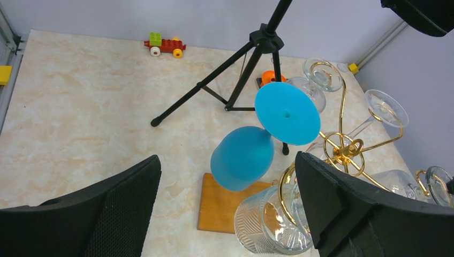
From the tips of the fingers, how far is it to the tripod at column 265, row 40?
335 mm
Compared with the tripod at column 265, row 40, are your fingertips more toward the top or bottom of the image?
bottom
